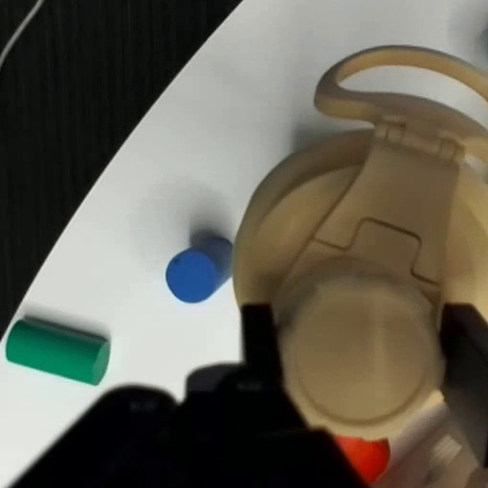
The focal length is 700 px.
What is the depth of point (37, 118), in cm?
125.8
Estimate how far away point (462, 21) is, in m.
0.385
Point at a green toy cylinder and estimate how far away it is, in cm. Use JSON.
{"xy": [50, 347], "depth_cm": 44.3}
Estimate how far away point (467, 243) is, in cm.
17.8
